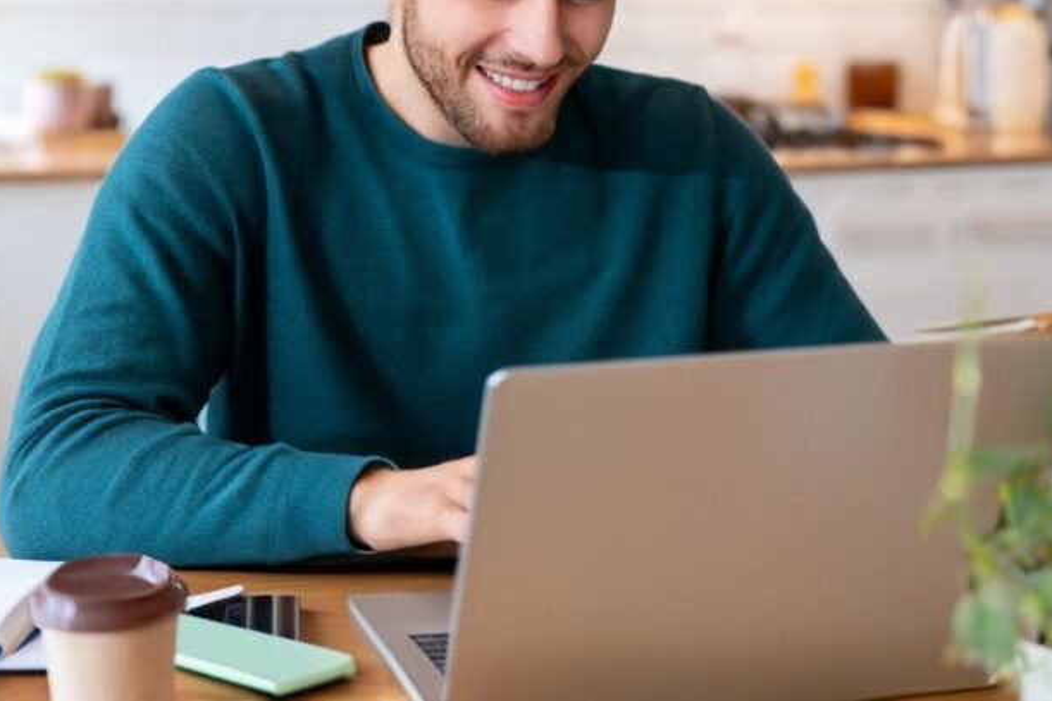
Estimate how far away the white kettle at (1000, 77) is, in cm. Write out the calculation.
Endpoints: (1007, 2), (1007, 135)
Real size ≈ 28.3 cm
Apparent size = 135 - 2 = 133 px
Focal length ≈ 2000 px
Distance from the camera = focal length * real size / apparent size = 2000 * 28.3 / 133 = 425.6 cm
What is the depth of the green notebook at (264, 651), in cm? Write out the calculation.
Endpoints: (176, 632), (353, 676)
Real size ≈ 11.4 cm
Apparent size = sqrt((353 - 176)^2 + (676 - 632)^2) = 182 px
Distance from the camera = focal length * real size / apparent size = 2000 * 11.4 / 182 = 125.3 cm
